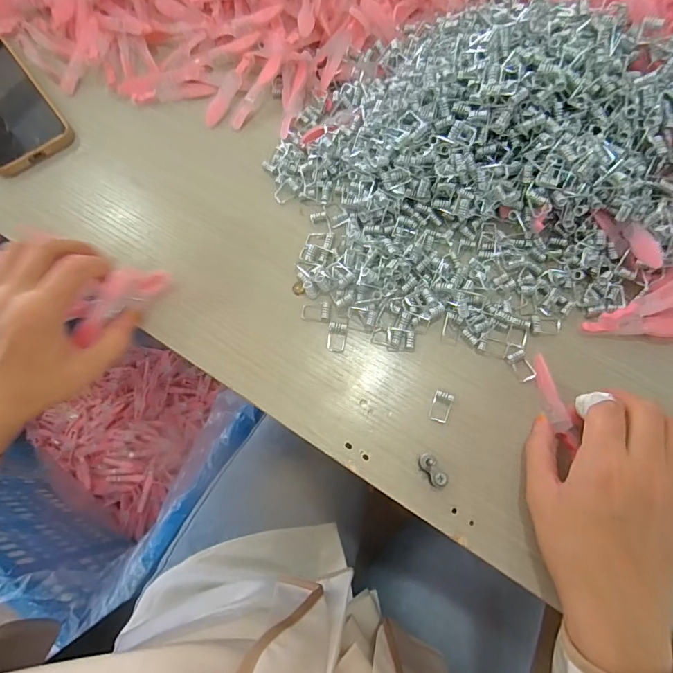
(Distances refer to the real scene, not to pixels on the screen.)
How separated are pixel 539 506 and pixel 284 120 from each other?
0.369 m

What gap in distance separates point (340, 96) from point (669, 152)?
0.869 ft

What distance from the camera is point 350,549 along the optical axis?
495 mm

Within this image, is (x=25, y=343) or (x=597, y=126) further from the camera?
(x=597, y=126)

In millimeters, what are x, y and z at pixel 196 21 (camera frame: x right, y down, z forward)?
(-135, -304, 409)

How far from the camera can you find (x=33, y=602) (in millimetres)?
563

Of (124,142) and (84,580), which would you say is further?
(84,580)

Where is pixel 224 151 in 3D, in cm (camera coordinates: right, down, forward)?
(-10.3, -17.1, 39.0)

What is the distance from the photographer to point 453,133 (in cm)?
33.0

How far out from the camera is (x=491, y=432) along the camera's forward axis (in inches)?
11.97

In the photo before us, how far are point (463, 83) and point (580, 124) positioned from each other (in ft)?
0.305

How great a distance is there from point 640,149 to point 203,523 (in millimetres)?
527

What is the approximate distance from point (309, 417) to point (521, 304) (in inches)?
7.36

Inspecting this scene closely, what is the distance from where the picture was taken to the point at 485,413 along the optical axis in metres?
0.310

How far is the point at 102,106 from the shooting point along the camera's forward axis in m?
0.407

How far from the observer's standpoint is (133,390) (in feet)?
3.023

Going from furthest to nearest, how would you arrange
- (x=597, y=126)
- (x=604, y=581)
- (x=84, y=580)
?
(x=84, y=580) > (x=597, y=126) > (x=604, y=581)

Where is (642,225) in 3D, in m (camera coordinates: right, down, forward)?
(0.231, -0.084, 0.319)

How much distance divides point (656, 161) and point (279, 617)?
1.406 feet

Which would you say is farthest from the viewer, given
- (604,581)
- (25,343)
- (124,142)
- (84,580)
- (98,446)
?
(98,446)

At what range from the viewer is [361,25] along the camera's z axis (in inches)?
15.42

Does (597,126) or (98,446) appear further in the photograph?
(98,446)

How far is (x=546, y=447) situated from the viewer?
282 millimetres
